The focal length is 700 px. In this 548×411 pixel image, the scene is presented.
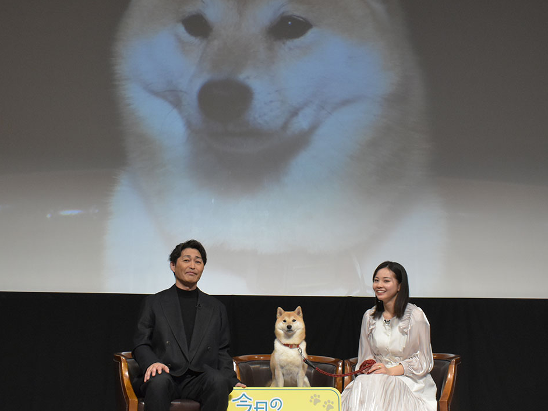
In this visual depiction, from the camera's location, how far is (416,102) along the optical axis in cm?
521

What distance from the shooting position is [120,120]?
5.04 m

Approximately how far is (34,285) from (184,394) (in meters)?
1.68

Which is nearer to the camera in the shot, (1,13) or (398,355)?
(398,355)

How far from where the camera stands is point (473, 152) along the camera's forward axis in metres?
5.18

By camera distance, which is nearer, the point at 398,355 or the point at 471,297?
the point at 398,355

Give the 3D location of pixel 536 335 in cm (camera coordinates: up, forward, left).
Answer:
(-91, 490, -183)

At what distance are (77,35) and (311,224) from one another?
2186 millimetres

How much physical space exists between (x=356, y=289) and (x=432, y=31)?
6.68 ft

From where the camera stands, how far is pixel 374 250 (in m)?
4.99

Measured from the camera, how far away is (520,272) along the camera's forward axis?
200 inches

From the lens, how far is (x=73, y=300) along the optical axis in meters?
4.69

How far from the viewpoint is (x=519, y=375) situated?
485 cm

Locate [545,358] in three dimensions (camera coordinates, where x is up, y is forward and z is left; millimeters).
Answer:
(-1067, 4878, -1886)

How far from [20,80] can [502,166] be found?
11.6 ft

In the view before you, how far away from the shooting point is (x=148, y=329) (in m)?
3.77

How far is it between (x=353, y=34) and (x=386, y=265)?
6.99 ft

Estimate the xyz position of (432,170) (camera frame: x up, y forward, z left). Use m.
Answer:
(0.25, 5.15, -1.17)

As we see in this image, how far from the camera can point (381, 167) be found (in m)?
5.12

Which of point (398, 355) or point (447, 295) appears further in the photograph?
point (447, 295)

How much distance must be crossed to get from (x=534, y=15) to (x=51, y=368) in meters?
4.37
